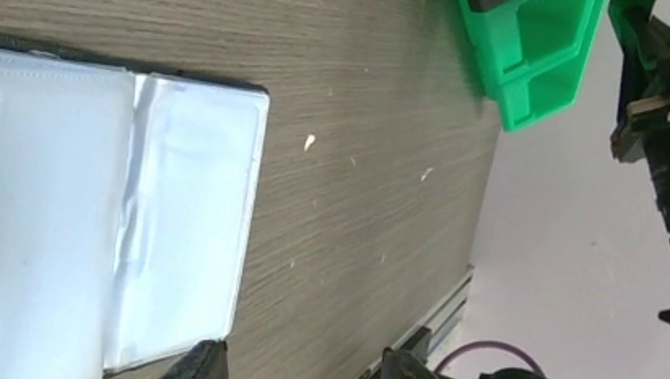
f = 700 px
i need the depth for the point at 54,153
16.8 cm.
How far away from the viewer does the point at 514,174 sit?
82.3 cm.
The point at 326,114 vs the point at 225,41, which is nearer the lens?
The point at 225,41.
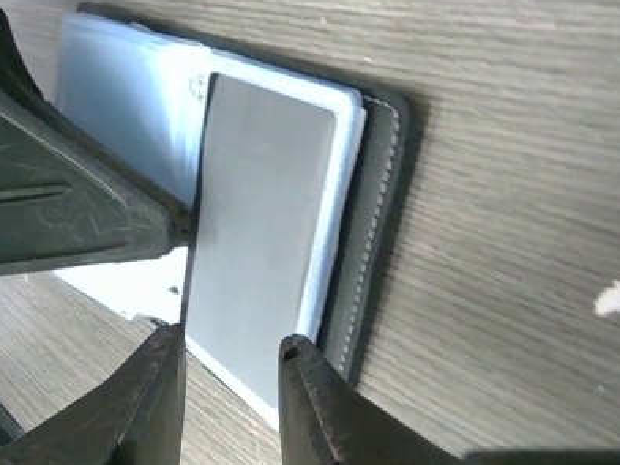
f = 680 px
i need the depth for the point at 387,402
17.8 cm.
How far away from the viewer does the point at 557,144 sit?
14.0 cm.
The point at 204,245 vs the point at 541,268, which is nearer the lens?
The point at 541,268.
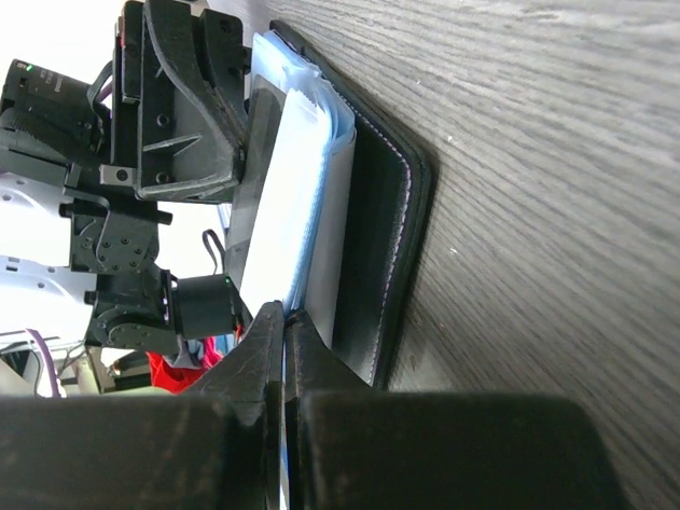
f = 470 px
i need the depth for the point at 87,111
28.1 cm.
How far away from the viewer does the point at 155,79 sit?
22.3 cm.
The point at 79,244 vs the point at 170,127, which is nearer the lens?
The point at 170,127.
